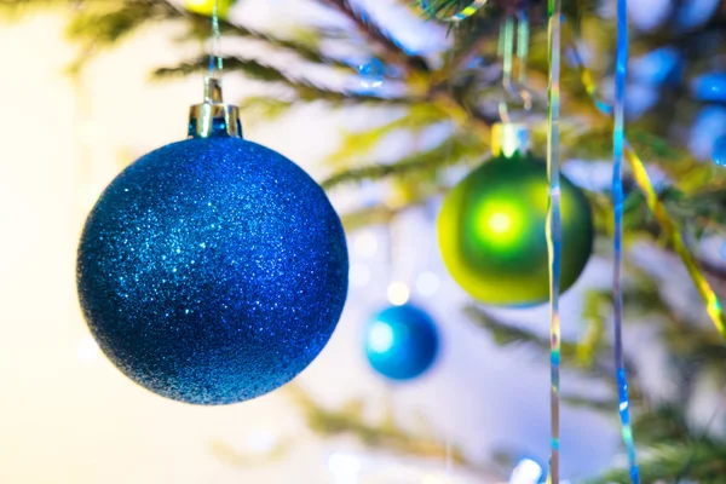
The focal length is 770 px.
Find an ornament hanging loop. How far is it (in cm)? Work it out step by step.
Pixel: (506, 56)
Edges: (511, 121), (517, 11)
Apparent span = √((517 - 511)² + (121 - 11)²) = 110 px
Physical span ≈ 3.7 cm
Distance from the camera = focal length × physical span / apparent span = 770 × 3.7 / 110 = 25.9 cm
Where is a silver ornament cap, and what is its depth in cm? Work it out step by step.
Pixel: (214, 114)
Edges: (207, 78), (217, 136)
Apparent span = √((217 - 207)² + (136 - 78)²) = 59 px
Physical span ≈ 1.5 cm
Distance from the camera = focal length × physical span / apparent span = 770 × 1.5 / 59 = 19.6 cm
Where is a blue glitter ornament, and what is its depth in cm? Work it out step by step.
Pixel: (213, 269)
Edges: (155, 392), (266, 150)
Apparent span = √((266 - 155)² + (392 - 150)²) = 266 px
Physical span ≈ 6.1 cm
Distance from the camera = focal length × physical span / apparent span = 770 × 6.1 / 266 = 17.7 cm
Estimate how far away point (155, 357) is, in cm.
17.4
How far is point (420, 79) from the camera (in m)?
0.259
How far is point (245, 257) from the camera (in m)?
0.171
